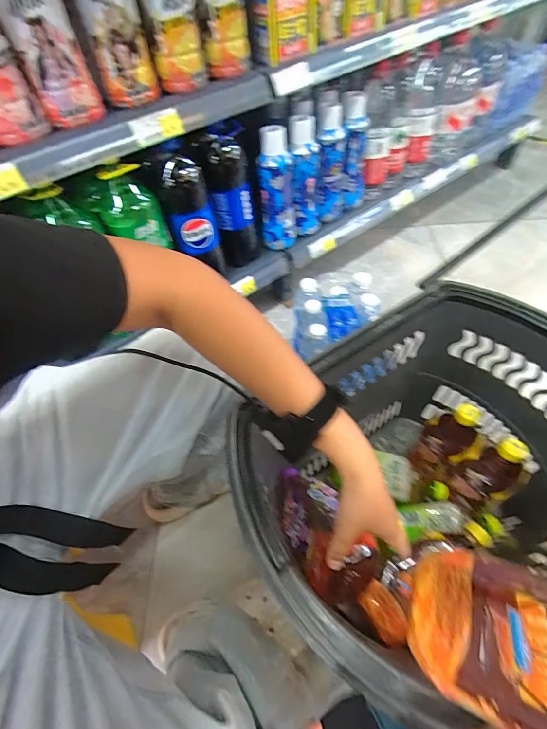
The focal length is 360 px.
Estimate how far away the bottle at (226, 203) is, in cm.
85.0
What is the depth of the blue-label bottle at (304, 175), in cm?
89.4
